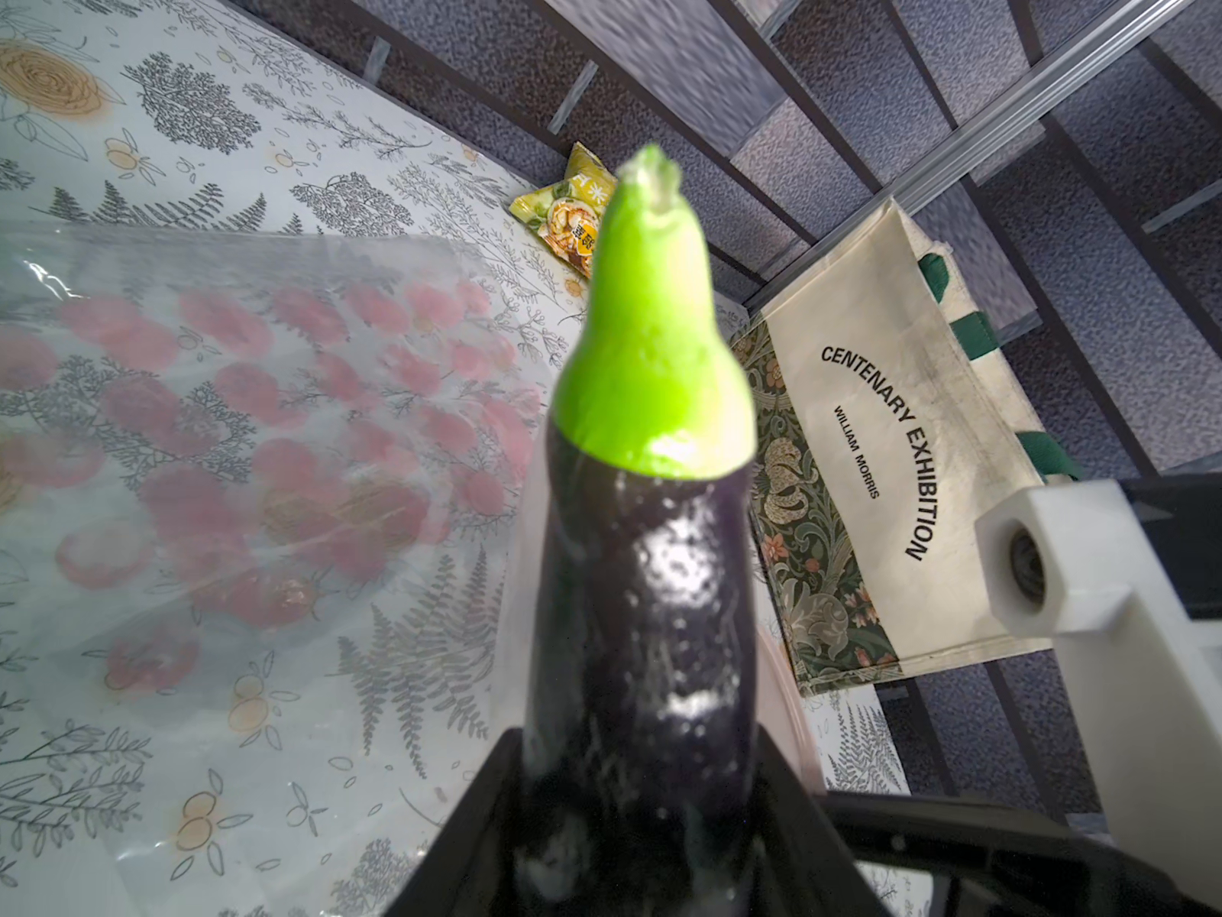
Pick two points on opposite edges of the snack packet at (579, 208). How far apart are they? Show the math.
Actual span ≈ 8.7 cm
Edges: (547, 243), (611, 174)
Apparent span = √((611 - 547)² + (243 - 174)²) = 94 px
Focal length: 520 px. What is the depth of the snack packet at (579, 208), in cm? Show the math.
Depth = focal length × actual span / apparent span = 520 × 8.7 / 94 = 48.1 cm
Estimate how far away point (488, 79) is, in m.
0.448
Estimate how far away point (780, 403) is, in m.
0.499
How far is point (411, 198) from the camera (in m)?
0.378
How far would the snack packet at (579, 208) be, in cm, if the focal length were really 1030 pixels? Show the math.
Depth = focal length × actual span / apparent span = 1030 × 8.7 / 94 = 95.3 cm
